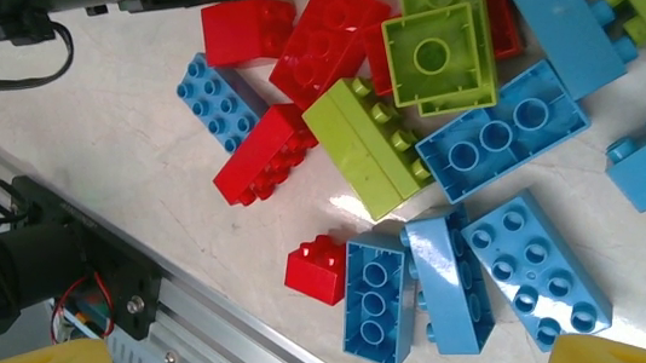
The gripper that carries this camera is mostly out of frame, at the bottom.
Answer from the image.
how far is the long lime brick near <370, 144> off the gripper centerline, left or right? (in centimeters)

Right: 2.1 centimeters

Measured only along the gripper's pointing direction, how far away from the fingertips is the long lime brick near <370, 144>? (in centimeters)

Roughly 13.6 centimeters

